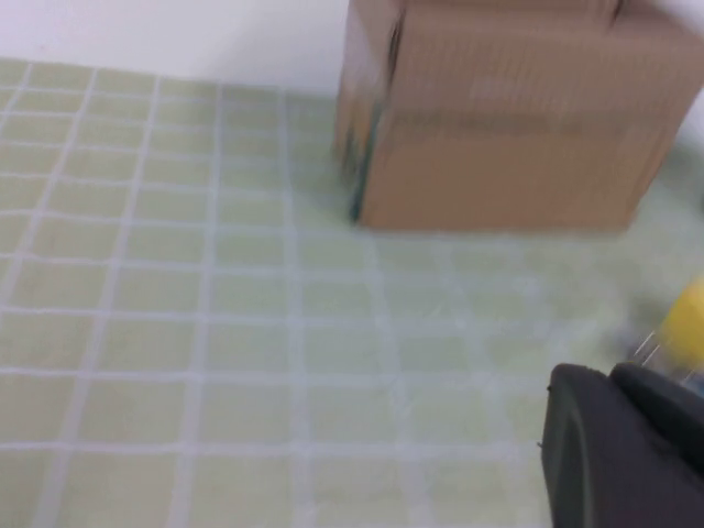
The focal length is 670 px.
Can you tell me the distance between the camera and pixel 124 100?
1.690ft

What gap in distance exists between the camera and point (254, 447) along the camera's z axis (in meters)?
0.290

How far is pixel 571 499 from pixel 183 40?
51.8cm

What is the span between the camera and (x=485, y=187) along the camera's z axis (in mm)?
423

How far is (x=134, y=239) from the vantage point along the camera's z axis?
0.387 metres

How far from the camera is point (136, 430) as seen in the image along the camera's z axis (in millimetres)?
287

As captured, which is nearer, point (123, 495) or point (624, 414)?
point (624, 414)

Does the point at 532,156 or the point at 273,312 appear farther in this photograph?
the point at 532,156

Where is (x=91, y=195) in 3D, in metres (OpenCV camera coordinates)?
(-0.158, -0.052, 0.414)

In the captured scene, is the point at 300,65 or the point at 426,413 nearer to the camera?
the point at 426,413

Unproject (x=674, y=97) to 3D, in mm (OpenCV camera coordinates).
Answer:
(198, -110, 408)

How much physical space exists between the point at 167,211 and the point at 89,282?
7.7 centimetres

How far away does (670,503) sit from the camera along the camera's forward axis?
68mm

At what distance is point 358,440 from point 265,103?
0.334 meters

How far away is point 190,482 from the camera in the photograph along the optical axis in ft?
0.893

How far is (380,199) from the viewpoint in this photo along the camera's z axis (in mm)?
412

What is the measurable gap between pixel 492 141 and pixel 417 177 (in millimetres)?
49

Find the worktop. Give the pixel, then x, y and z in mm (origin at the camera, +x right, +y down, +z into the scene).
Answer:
(219, 330), at (-66, 26, 341)
